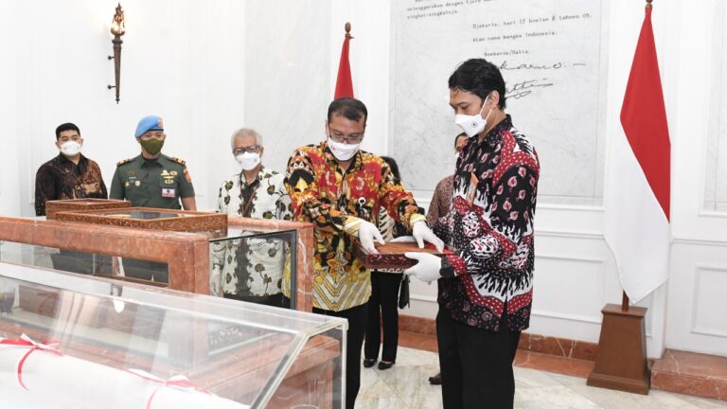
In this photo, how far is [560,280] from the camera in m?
4.71

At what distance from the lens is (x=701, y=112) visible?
4.19 metres

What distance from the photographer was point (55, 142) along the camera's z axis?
188 inches

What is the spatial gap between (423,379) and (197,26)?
4.14m

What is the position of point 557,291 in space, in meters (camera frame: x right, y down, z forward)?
(1.51, 0.67, 4.72)

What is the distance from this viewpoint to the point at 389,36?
17.7ft

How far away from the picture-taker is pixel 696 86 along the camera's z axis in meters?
4.20

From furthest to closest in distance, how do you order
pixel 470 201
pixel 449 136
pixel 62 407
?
pixel 449 136, pixel 470 201, pixel 62 407

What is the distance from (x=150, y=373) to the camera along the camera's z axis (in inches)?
38.6

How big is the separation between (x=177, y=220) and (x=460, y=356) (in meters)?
1.26

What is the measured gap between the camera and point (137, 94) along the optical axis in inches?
219

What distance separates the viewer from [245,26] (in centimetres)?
611

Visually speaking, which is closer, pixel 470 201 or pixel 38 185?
pixel 470 201

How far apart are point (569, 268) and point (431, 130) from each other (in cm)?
162

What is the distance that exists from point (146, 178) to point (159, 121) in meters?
0.42

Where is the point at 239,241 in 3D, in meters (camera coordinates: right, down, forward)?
(-0.25, 0.08, 1.24)

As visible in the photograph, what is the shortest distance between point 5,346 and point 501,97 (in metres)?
1.65

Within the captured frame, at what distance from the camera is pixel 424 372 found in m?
4.21

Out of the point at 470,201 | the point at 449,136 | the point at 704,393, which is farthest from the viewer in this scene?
the point at 449,136

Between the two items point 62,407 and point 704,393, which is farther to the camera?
point 704,393

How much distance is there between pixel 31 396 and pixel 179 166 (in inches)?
145

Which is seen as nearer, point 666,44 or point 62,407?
point 62,407

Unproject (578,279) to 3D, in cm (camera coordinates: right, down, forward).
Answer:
(165, 58, 464)
